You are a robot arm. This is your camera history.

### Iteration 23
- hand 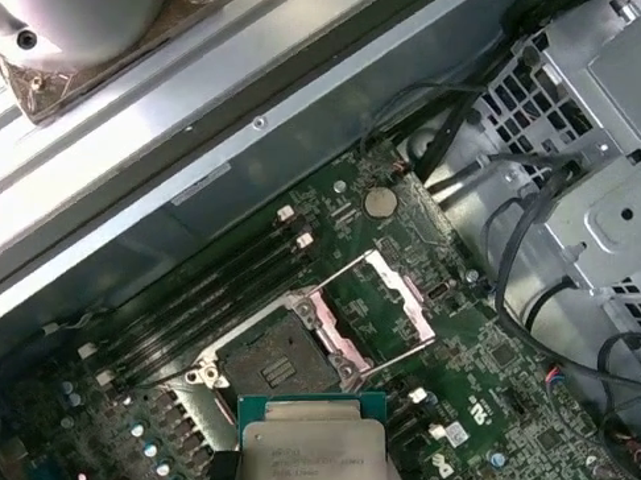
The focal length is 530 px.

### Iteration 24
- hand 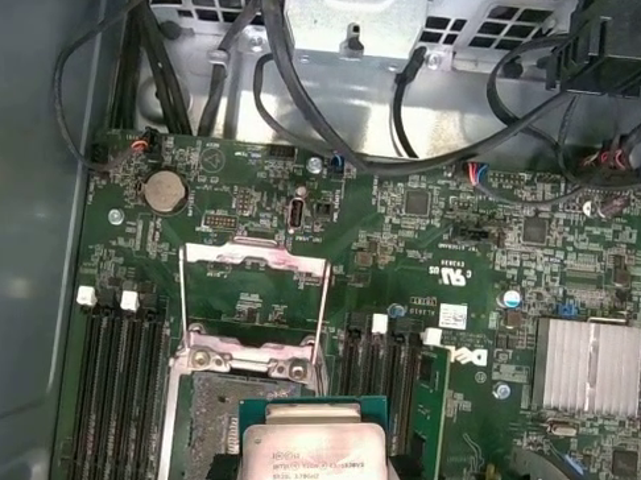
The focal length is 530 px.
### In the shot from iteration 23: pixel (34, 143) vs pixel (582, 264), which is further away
Pixel (34, 143).

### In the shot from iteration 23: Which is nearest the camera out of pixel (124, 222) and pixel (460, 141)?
Pixel (124, 222).

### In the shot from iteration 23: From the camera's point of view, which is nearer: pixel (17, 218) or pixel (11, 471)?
Pixel (11, 471).

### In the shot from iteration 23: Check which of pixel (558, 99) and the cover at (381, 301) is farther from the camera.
The cover at (381, 301).

